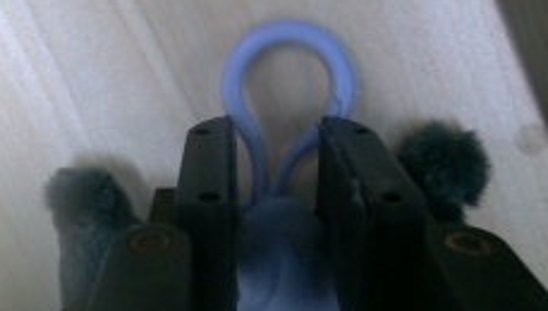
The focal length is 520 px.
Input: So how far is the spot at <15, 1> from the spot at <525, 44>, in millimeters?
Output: 110 millimeters
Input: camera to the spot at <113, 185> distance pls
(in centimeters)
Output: 11.8 centimeters
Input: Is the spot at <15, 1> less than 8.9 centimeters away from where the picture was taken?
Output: no
